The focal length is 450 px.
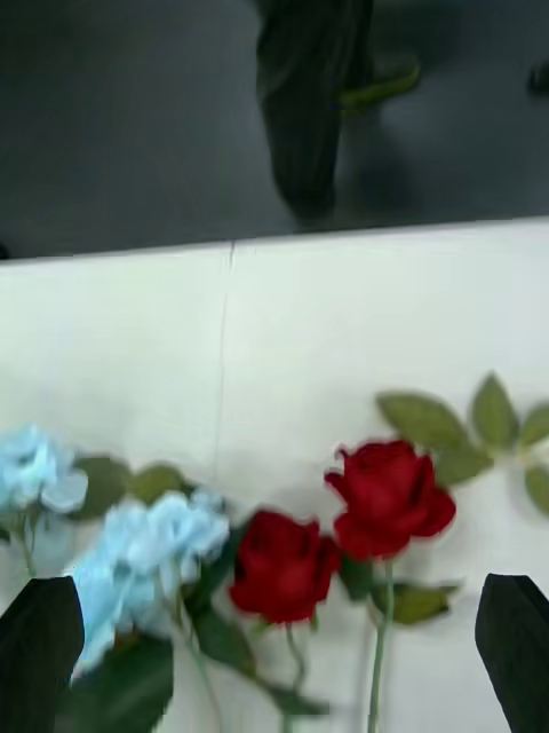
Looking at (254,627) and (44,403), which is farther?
(44,403)

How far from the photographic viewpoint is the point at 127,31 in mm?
1495

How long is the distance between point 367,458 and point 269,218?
1038mm

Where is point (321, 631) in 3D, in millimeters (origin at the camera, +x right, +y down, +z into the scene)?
(44, 218, 369)

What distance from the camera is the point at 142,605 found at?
1.079 ft

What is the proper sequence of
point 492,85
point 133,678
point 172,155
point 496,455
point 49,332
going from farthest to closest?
point 172,155 > point 492,85 > point 49,332 > point 496,455 > point 133,678

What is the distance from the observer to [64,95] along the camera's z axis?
1.539 meters

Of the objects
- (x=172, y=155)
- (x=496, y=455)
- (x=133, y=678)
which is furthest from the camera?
(x=172, y=155)

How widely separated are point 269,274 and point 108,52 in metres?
1.555

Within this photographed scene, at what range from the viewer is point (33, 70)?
5.240ft

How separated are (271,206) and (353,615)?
1.095m

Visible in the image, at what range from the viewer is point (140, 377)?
45.7 centimetres

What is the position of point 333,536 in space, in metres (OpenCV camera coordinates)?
(0.053, 0.139, 0.369)

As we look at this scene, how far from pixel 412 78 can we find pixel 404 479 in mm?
1226

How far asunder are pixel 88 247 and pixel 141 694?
136.2cm

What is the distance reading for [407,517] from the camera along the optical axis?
1.000 feet

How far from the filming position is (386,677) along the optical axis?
1.148 feet

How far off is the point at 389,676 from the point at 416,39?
146.0 centimetres

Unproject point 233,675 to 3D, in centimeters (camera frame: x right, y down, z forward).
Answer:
(-3.0, 26.5, 38.4)

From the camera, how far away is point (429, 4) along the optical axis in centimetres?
121.5

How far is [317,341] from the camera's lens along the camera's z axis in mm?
409

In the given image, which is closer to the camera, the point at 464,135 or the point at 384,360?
the point at 384,360
